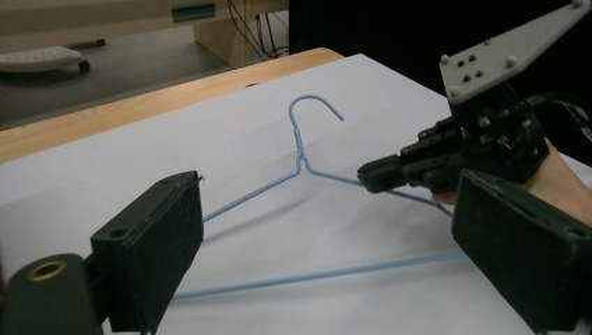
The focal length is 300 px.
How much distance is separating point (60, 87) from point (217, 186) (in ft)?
5.24

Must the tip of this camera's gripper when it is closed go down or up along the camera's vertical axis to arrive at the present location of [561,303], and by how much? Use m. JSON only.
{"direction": "down", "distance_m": 0.021}

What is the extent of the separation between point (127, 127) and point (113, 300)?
373 millimetres

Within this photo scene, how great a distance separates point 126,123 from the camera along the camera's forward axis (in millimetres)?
418

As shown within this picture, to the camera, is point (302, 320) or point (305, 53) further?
point (305, 53)

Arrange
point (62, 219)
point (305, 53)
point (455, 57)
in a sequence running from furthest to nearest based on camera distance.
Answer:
point (305, 53) → point (62, 219) → point (455, 57)

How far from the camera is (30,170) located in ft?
1.04

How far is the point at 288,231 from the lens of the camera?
297 mm

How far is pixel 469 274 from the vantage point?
281 millimetres

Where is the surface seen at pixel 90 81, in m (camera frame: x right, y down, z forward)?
(-1.039, -0.433, 1.512)

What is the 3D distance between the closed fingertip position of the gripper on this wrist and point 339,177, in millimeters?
243

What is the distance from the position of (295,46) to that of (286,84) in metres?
0.92

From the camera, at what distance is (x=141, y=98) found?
466mm

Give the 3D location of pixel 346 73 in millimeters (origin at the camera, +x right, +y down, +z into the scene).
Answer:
(93, -174, 559)

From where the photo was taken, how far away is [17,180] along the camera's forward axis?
1.002 feet

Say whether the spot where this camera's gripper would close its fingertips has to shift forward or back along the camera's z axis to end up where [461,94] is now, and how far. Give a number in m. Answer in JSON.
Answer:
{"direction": "forward", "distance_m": 0.075}

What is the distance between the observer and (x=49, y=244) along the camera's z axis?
0.26 metres

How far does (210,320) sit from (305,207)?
0.14 metres

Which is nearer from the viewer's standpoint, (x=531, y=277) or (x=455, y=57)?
(x=531, y=277)

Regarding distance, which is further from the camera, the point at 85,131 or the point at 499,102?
the point at 85,131

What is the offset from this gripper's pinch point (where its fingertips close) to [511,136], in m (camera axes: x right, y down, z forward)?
(0.136, -0.029, 0.090)

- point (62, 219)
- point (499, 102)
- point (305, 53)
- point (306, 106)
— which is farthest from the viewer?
point (305, 53)

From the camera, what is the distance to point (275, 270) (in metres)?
0.27

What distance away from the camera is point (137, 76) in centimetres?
159.5

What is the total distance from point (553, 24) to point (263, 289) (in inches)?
10.64

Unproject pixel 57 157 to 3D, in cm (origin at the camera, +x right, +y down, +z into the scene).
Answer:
(-26.6, -1.2, 33.5)

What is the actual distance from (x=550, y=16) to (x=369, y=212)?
0.699ft
